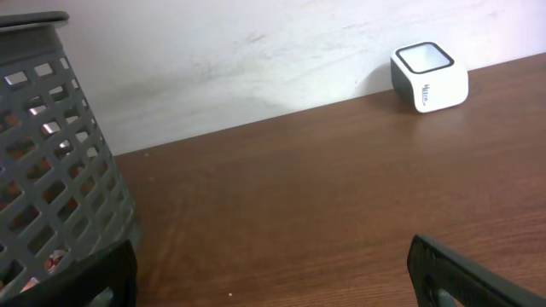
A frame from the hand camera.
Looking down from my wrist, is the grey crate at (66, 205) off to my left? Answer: yes
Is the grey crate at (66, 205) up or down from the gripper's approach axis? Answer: down
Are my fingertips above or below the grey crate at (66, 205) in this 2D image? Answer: below
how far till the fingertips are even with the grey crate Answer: around 6.1 inches
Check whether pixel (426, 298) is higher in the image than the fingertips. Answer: no
